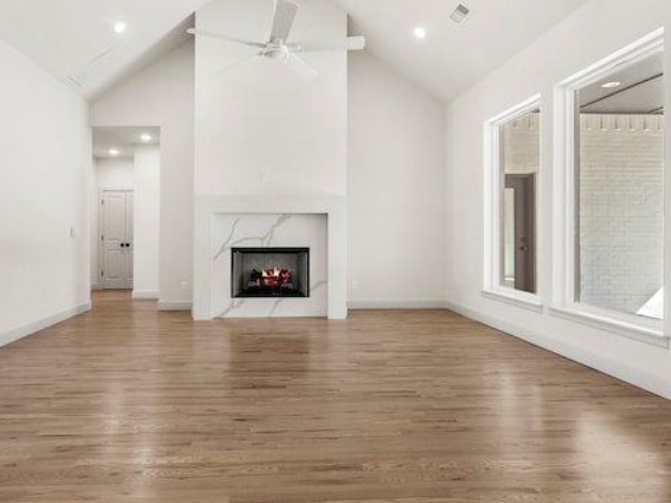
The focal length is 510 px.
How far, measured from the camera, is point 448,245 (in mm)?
7212

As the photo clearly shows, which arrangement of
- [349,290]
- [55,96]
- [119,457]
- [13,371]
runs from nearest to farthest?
[119,457] < [13,371] < [55,96] < [349,290]

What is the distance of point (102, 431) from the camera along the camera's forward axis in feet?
7.72

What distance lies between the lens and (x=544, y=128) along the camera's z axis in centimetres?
464

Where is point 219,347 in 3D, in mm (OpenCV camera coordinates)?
(-1039, 854, 4454)

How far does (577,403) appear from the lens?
9.77 feet

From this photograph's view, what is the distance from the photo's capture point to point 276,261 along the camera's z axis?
22.4ft

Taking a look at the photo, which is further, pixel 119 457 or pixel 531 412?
pixel 531 412

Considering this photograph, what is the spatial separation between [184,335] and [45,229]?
77.3 inches

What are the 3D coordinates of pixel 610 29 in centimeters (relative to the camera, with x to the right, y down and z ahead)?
(191, -154, 373)

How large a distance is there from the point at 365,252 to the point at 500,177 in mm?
2063

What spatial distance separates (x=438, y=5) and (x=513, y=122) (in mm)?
1500

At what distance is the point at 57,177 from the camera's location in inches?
221

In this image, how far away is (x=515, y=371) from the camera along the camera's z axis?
3.72 meters

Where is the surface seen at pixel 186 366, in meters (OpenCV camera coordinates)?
(-1.12, 0.86, 3.71)

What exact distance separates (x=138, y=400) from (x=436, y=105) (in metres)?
5.96

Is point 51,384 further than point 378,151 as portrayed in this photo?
No

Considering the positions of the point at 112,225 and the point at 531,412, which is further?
the point at 112,225

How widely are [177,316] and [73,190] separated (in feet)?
6.70

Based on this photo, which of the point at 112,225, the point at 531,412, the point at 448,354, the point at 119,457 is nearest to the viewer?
the point at 119,457

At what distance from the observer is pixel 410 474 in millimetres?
1984

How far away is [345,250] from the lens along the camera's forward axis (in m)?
6.44

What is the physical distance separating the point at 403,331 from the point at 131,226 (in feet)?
21.6
